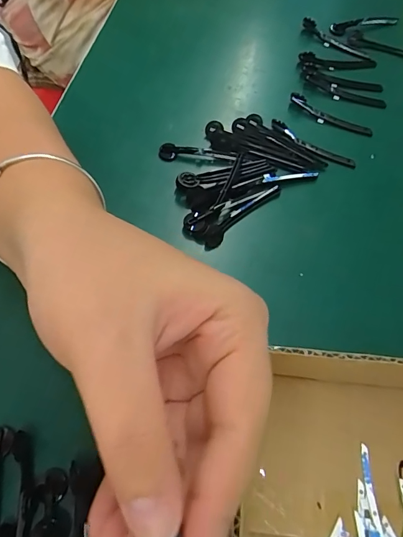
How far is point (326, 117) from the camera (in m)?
0.326
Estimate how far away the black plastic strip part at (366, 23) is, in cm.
39.4
